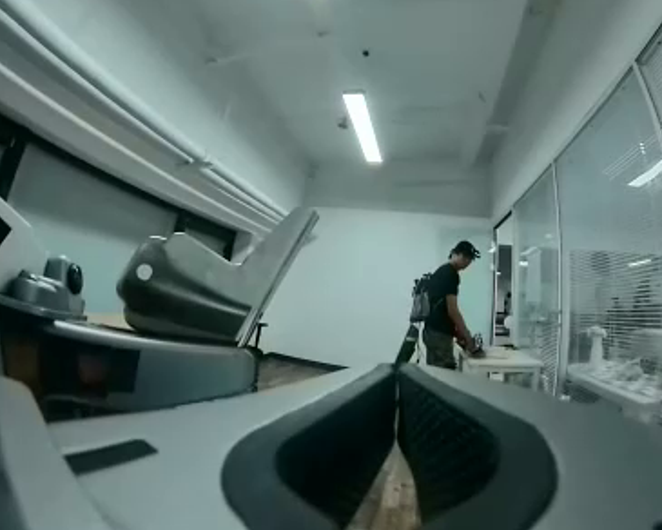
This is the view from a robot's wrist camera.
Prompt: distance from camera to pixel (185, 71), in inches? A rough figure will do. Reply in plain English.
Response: The distance between the lens and pixel (185, 71) is 84 inches.

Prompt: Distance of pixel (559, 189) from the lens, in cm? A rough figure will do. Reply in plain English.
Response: The range from the camera to pixel (559, 189) is 157 centimeters.

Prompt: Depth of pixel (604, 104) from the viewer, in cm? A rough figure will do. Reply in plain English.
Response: In this image, the depth of pixel (604, 104) is roughly 91 centimeters.

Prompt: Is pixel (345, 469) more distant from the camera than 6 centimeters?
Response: Yes

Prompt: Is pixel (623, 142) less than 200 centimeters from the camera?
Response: Yes

